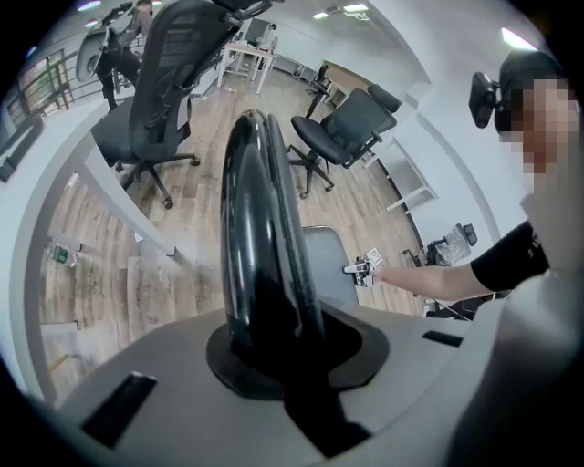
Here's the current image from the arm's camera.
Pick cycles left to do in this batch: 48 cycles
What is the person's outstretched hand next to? It's next to a grey chair-like surface, holding a small device with a black-and-white patterned tag.
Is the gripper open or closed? Looks closed.
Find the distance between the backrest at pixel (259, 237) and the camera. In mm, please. ~62 mm.
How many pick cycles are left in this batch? There are 48 cycles left.
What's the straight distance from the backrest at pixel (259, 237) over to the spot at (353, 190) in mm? ~1934 mm.
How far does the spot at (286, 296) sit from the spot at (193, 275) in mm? ~842 mm.
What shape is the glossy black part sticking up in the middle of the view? It's tall and narrow with a rounded top.
